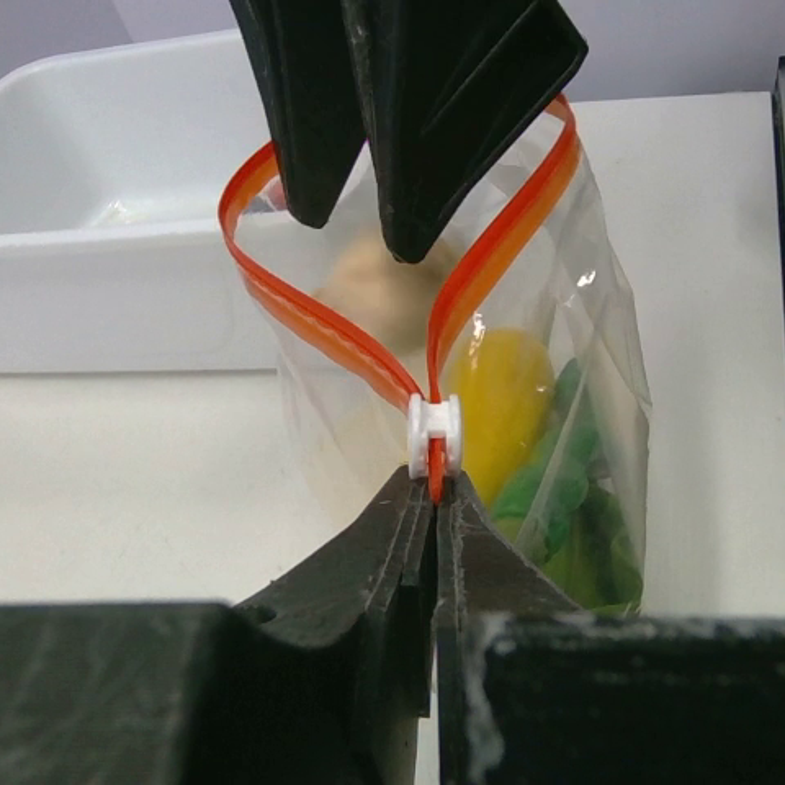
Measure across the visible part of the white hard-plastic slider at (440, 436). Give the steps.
Actual size ≈ 1.0 cm
Edges: (408, 436), (462, 436)
Size in the image = 462 - 408 = 54 px
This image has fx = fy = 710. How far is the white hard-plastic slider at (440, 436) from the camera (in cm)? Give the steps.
Distance from the camera = focal length * actual size / size in the image = 710 * 1.0 / 54 = 13.1 cm
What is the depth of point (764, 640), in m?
0.033
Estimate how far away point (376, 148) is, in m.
0.192
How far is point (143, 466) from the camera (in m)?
0.478
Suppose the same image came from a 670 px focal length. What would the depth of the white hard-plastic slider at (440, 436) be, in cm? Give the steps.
Distance from the camera = focal length * actual size / size in the image = 670 * 1.0 / 54 = 12.4 cm
